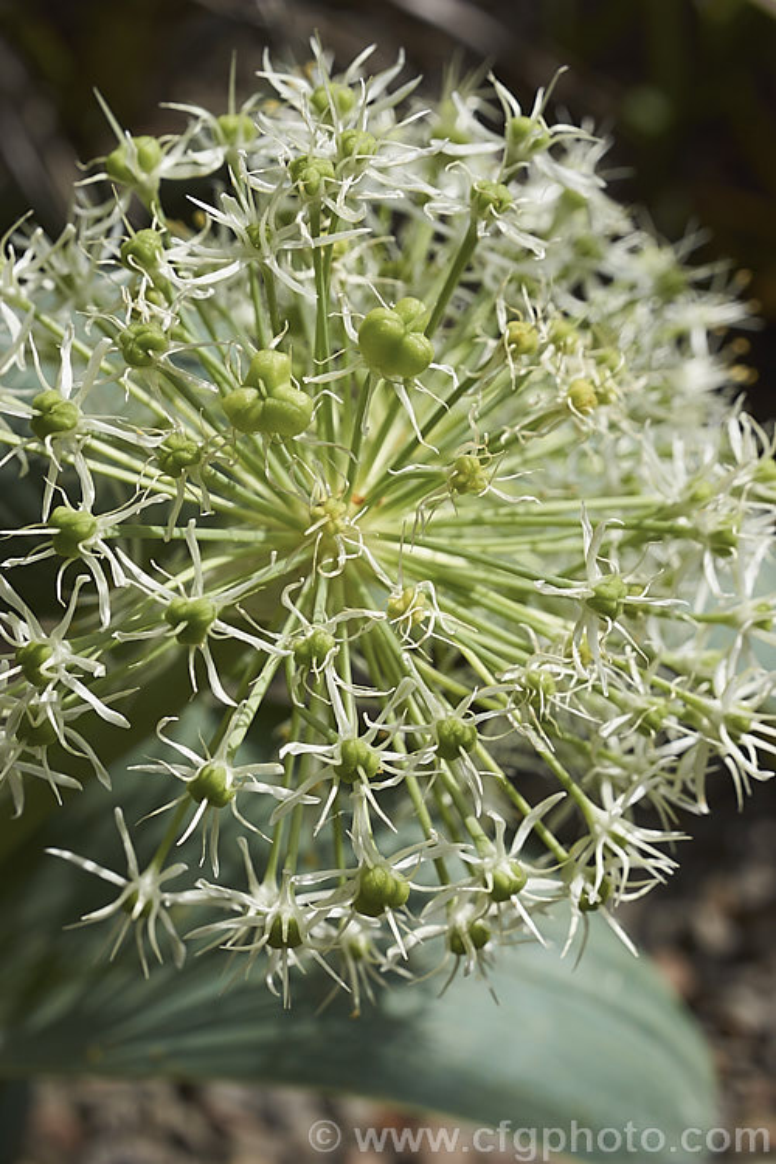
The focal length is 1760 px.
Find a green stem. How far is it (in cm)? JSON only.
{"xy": [453, 277], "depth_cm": 21.7}
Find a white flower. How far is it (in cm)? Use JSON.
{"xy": [135, 899], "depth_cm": 21.0}
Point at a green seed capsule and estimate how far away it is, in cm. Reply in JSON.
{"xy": [396, 340], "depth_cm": 19.6}
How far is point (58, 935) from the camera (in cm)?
28.6
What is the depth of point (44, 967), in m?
0.286
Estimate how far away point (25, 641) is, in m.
0.199
